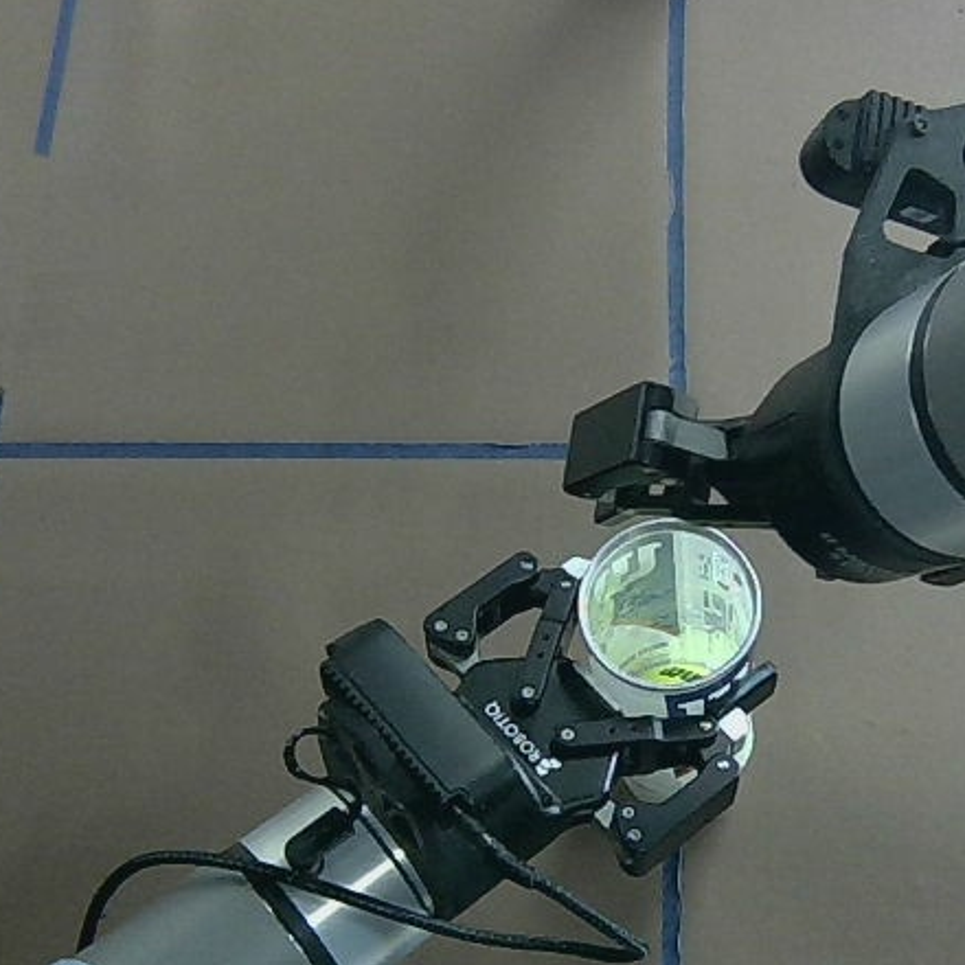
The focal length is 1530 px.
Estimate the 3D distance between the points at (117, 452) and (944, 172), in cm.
61.2
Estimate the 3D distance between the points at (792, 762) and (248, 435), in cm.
37.2
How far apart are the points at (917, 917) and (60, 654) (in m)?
0.491
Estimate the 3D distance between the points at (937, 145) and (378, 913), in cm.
33.8
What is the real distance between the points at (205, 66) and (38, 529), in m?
0.332
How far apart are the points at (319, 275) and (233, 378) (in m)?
0.084
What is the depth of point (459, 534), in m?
0.881
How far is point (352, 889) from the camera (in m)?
0.569
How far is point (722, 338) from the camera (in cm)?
92.6
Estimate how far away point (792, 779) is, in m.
0.829
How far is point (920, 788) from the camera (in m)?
0.825
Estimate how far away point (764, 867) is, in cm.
81.7
